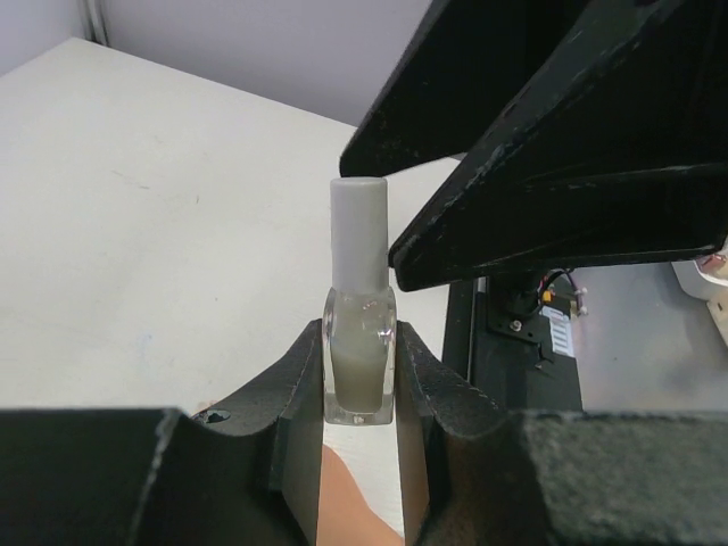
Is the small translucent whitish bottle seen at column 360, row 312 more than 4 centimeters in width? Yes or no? No
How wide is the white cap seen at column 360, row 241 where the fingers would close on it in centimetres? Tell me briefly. Around 1.5 centimeters, I'd say.
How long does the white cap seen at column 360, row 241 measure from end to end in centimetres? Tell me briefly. I make the white cap seen at column 360, row 241 about 3.0 centimeters.
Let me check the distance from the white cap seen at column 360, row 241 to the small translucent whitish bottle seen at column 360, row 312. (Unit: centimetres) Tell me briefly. Roughly 1.9 centimeters.
